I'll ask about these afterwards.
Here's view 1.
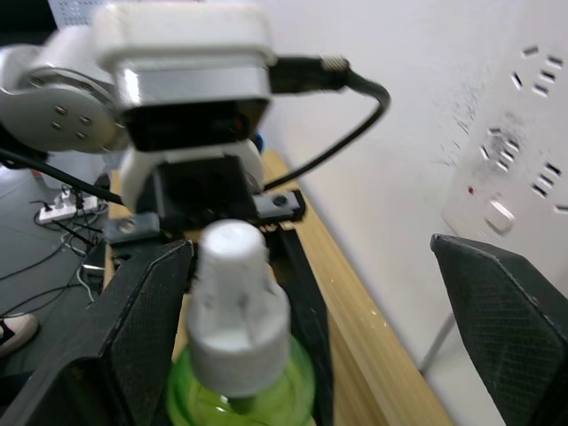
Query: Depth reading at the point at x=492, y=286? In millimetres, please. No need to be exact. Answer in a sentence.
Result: The range from the camera to the point at x=492, y=286 is 76 millimeters.
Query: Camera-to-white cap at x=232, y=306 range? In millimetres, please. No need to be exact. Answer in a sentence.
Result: The white cap at x=232, y=306 has a depth from the camera of 91 millimeters.
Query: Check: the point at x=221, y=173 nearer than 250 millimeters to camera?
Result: Yes.
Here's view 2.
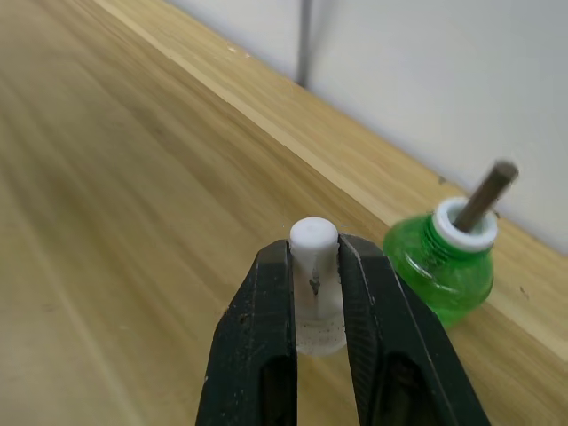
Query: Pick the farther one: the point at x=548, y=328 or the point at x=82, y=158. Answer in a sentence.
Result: Between the point at x=548, y=328 and the point at x=82, y=158, the more distant from the lens is the point at x=82, y=158.
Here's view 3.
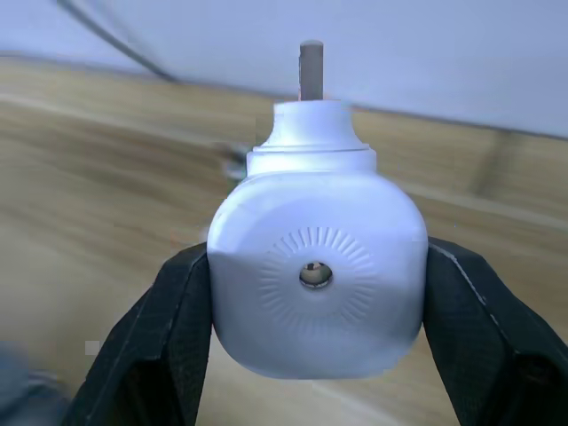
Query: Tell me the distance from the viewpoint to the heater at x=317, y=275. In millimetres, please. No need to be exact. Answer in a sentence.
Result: Along the camera's viewing axis, the heater at x=317, y=275 is 88 millimeters out.
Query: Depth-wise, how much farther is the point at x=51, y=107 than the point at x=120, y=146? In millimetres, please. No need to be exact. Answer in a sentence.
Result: The camera's distance to the point at x=51, y=107 is greater than its distance to the point at x=120, y=146 by 54 millimeters.
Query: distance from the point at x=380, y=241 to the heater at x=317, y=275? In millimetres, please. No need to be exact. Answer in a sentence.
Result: As the crow flies, the point at x=380, y=241 to the heater at x=317, y=275 is 18 millimeters.
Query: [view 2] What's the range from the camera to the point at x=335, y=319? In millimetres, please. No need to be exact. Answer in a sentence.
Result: From the lens, the point at x=335, y=319 is about 103 millimeters away.
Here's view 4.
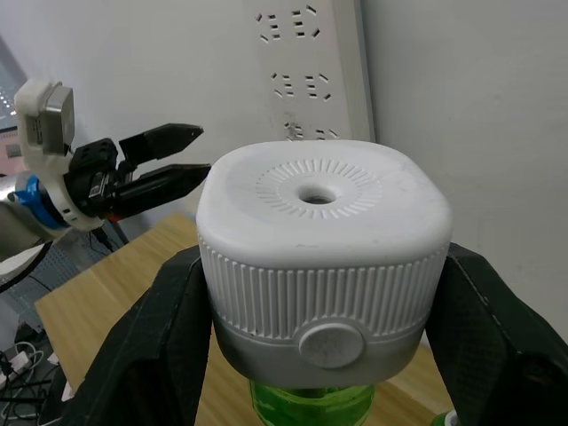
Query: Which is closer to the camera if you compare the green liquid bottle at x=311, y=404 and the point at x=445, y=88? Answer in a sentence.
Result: Between the green liquid bottle at x=311, y=404 and the point at x=445, y=88, the one that comes first in depth is the green liquid bottle at x=311, y=404.
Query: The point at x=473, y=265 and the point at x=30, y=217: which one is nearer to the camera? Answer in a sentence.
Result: Of the point at x=473, y=265 and the point at x=30, y=217, nearest the camera position is the point at x=473, y=265.
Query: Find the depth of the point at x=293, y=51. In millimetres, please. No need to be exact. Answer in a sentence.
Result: The point at x=293, y=51 has a depth from the camera of 256 millimeters.
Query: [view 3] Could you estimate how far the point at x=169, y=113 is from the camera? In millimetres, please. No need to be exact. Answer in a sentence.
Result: The estimated depth of the point at x=169, y=113 from the camera is 328 millimeters.
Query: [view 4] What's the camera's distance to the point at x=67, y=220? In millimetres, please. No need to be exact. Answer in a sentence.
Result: Measured from the camera, the point at x=67, y=220 is 277 millimeters away.
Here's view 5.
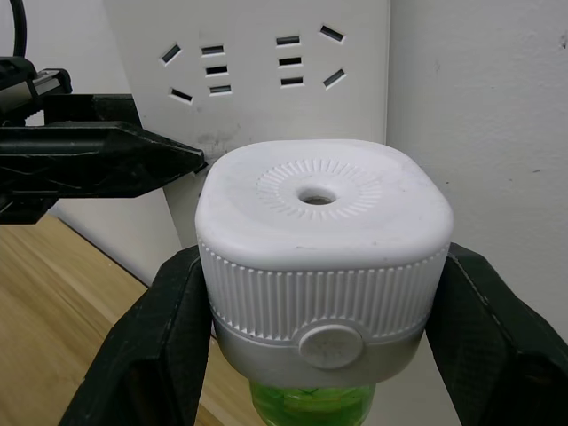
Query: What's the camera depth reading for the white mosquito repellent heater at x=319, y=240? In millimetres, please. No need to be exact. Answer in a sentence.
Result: By my estimate, the white mosquito repellent heater at x=319, y=240 is 63 millimeters from the camera.
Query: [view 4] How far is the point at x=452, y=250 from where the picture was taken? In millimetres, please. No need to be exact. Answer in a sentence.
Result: The z-distance from the camera to the point at x=452, y=250 is 82 millimeters.
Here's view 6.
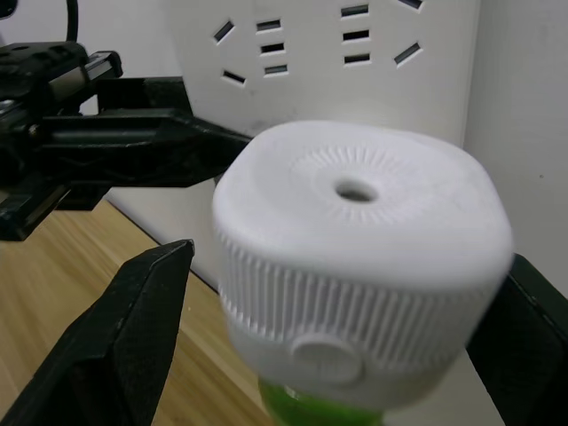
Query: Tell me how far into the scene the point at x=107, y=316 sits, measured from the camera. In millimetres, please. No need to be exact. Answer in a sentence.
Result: Seen from the camera, the point at x=107, y=316 lies at a depth of 63 millimeters.
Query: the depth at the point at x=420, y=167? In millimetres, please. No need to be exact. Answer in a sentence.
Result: By my estimate, the point at x=420, y=167 is 84 millimeters from the camera.
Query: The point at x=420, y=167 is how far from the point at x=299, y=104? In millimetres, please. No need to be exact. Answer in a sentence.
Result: Taking depth into account, the point at x=299, y=104 and the point at x=420, y=167 are 49 millimeters apart.
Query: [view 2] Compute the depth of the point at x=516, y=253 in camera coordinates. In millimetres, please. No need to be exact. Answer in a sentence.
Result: The z-distance from the camera to the point at x=516, y=253 is 198 millimeters.
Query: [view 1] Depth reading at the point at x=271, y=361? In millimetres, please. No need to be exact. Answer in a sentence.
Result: The point at x=271, y=361 is at a depth of 94 millimeters.
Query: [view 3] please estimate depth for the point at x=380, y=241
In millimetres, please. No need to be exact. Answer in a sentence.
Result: Measured from the camera, the point at x=380, y=241 is 83 millimeters away.
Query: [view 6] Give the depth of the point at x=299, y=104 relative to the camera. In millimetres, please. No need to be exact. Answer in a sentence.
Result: Relative to the camera, the point at x=299, y=104 sits at a depth of 115 millimeters.
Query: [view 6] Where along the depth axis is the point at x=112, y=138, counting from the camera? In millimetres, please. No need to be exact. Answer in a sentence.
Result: Relative to the camera, the point at x=112, y=138 sits at a depth of 115 millimeters.
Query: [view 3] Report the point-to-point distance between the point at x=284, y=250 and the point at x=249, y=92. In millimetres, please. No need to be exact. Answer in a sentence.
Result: The point at x=284, y=250 and the point at x=249, y=92 are 252 millimeters apart.
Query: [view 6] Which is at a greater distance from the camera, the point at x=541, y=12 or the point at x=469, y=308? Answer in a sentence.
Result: Comparing the point at x=469, y=308 and the point at x=541, y=12, the more distant object is the point at x=541, y=12.
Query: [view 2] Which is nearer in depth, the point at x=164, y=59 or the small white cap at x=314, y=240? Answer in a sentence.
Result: Of the point at x=164, y=59 and the small white cap at x=314, y=240, nearest the camera position is the small white cap at x=314, y=240.
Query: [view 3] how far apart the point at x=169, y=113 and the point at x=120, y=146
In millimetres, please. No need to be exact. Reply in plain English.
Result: Straight-line distance, the point at x=169, y=113 to the point at x=120, y=146: 61 millimeters.
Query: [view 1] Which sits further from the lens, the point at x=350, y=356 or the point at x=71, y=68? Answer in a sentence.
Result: Comparing the point at x=71, y=68 with the point at x=350, y=356, the object at greater depth is the point at x=350, y=356.
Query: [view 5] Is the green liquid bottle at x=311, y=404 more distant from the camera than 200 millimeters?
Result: No.
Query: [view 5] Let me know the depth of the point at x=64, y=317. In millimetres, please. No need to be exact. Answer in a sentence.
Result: Looking through the camera, the point at x=64, y=317 is about 402 millimeters away.
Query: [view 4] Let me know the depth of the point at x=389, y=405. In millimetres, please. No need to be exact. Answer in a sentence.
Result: Measured from the camera, the point at x=389, y=405 is 330 millimeters away.
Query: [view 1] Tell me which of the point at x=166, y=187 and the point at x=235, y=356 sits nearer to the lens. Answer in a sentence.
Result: In the comparison between the point at x=166, y=187 and the point at x=235, y=356, the closer to the camera is the point at x=235, y=356.
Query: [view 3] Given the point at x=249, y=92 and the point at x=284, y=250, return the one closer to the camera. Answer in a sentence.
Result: Of the point at x=249, y=92 and the point at x=284, y=250, nearest the camera position is the point at x=284, y=250.
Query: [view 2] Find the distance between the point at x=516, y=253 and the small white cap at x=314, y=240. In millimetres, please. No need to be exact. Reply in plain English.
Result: Straight-line distance, the point at x=516, y=253 to the small white cap at x=314, y=240: 163 millimeters.
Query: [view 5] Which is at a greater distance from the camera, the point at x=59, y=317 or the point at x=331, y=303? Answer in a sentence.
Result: Comparing the point at x=59, y=317 with the point at x=331, y=303, the object at greater depth is the point at x=59, y=317.
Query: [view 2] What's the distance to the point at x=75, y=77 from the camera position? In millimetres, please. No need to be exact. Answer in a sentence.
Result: Relative to the camera, the point at x=75, y=77 sits at a depth of 275 millimeters.
